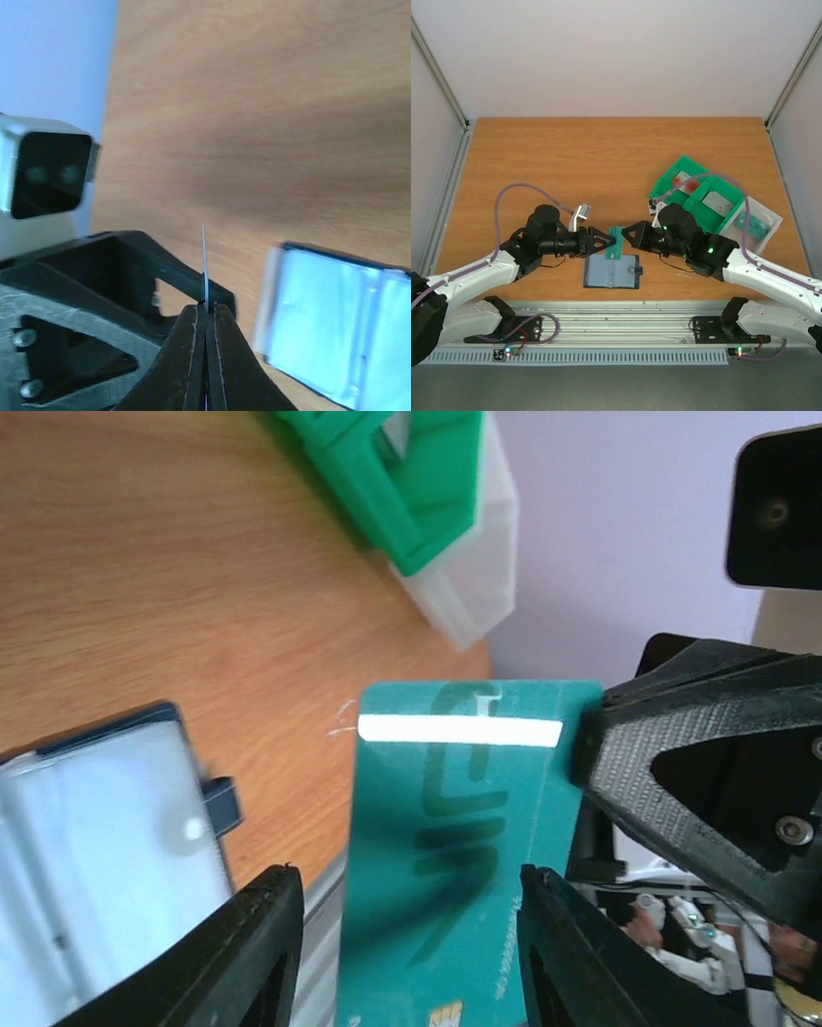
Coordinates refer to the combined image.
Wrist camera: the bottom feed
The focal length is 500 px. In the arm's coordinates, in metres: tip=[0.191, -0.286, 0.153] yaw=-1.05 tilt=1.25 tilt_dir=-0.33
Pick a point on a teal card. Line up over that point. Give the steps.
Teal card: at (470, 821)
Spot straight below the gripper: (366, 890)
Error right in the image ~ 0.007 m
Error up in the image ~ 0.013 m
Image right, in the arm's axes = (cos(yaw), sin(yaw)) = (cos(-1.05), sin(-1.05)) = (0.498, -0.867)
Image up, in the arm's axes = (-sin(yaw), cos(yaw)) = (0.867, 0.498)
Move = error right * image right + error up * image up = 0.007 * (0.498, -0.867) + 0.013 * (0.867, 0.498) = (0.015, 0.000) m
Target = tip + move = (0.191, -0.286) + (0.015, 0.000) = (0.206, -0.286) m
Distance to move = sqrt(0.015**2 + 0.000**2) = 0.015 m
Lined up already (within 0.02 m)? 0.015 < 0.02, so yes
